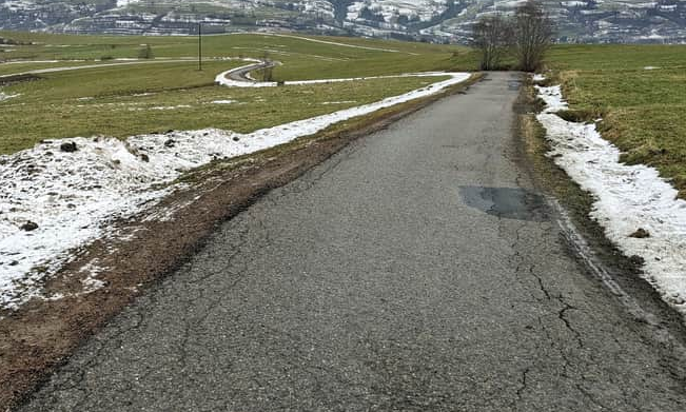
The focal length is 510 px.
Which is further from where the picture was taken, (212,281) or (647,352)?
(212,281)

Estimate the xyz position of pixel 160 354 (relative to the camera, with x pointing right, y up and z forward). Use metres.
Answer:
(-1.94, -1.57, 5.46)

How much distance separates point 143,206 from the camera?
11.0 metres

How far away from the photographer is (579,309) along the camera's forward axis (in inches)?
270

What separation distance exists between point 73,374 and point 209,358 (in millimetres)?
1321

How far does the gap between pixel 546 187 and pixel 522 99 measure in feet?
82.2

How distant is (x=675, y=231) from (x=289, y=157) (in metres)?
10.2

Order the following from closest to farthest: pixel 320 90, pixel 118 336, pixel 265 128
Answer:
pixel 118 336 → pixel 265 128 → pixel 320 90

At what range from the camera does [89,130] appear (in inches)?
958

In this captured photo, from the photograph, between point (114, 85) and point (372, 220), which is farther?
point (114, 85)

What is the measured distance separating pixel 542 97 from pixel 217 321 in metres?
34.3

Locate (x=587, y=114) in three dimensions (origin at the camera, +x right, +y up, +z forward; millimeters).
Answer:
(11356, 4297, 24077)

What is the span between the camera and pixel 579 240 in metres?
9.40

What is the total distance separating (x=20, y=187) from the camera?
11136 mm

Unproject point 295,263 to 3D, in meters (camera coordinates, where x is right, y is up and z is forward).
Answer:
(-0.74, -0.89, 7.98)

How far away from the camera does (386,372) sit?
17.2 feet

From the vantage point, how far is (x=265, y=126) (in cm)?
2468

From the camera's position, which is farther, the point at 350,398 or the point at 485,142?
the point at 485,142

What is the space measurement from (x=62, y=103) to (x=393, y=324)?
54.5m

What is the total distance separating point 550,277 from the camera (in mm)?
7818

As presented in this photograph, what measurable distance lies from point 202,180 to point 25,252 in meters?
5.47

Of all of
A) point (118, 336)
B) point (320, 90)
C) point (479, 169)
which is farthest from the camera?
point (320, 90)

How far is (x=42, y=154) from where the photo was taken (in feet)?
42.4
